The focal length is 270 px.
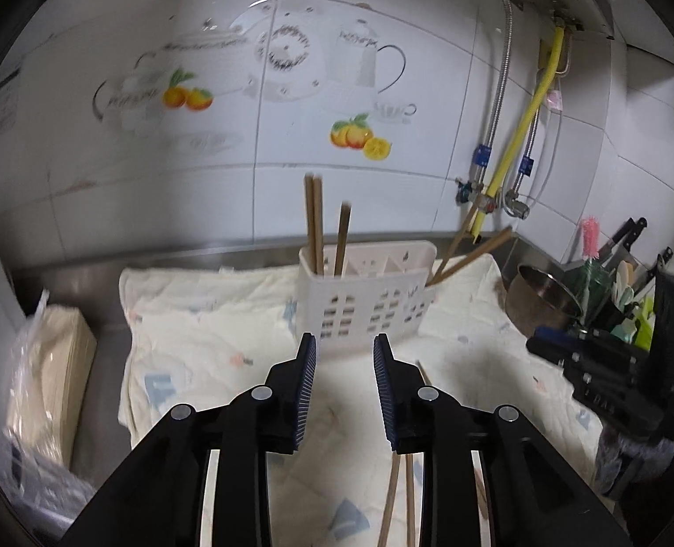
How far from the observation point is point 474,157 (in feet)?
1.434

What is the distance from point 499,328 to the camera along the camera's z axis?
452 millimetres

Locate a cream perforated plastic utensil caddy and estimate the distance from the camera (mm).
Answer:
[364,297], 306 mm

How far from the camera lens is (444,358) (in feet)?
1.255

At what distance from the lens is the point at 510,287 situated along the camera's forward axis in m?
0.490

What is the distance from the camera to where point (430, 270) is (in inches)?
15.02

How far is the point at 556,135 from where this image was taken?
0.417m

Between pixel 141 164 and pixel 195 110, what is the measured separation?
9.8 cm

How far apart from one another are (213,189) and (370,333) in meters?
0.285

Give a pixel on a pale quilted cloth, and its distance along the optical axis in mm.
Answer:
(201, 315), 358 mm

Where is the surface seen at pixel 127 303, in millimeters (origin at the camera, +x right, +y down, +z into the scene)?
(-303, 44, 304)

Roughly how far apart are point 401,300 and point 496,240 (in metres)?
0.143

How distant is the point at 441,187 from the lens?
1.494ft

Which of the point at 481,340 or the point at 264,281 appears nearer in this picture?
the point at 264,281

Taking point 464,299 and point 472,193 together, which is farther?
point 464,299

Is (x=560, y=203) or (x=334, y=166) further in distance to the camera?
(x=560, y=203)

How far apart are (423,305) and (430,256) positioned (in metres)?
0.072

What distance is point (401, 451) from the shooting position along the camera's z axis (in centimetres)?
6.7

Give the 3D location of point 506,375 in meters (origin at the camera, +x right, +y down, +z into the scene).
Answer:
(0.274, 0.167, 0.356)
